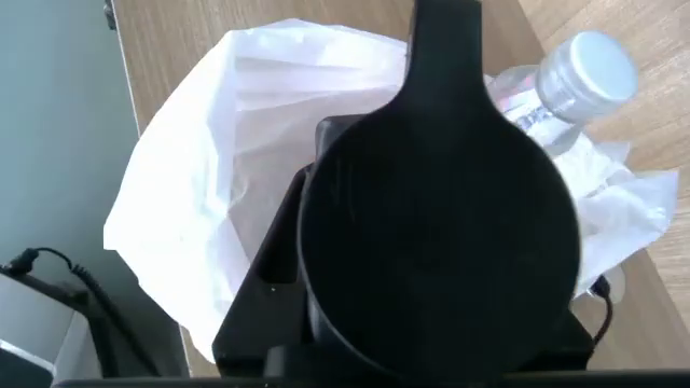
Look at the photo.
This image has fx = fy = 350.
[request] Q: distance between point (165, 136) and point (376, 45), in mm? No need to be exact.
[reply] In the real scene, point (165, 136) and point (376, 45) are separated by 129 mm, point to point.
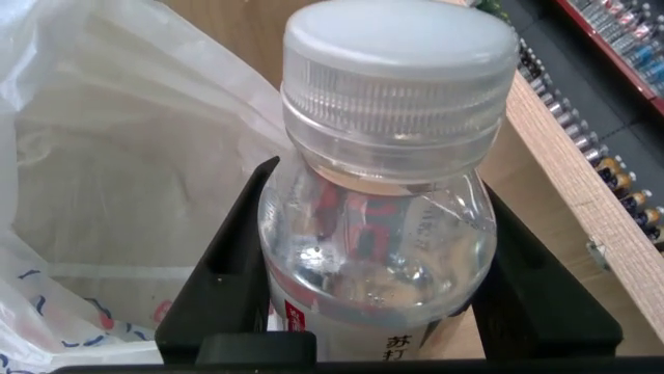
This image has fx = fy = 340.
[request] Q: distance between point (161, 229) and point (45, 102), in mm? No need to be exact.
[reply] In the real scene, point (161, 229) and point (45, 102) are separated by 118 mm, point to point.
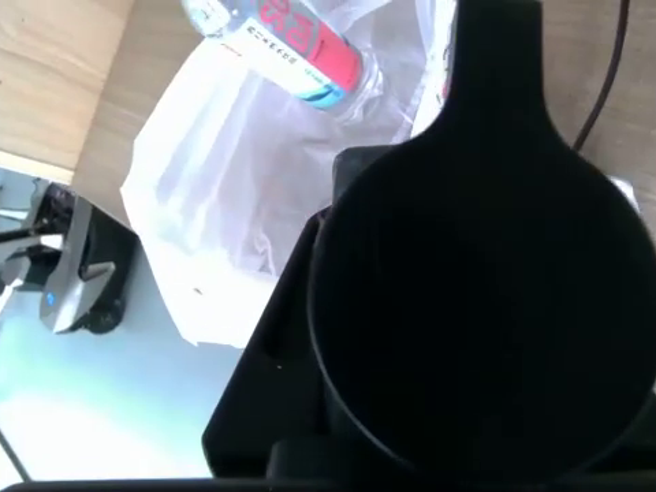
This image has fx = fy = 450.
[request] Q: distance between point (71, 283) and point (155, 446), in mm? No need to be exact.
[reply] In the real scene, point (71, 283) and point (155, 446) are separated by 592 mm, point to point.
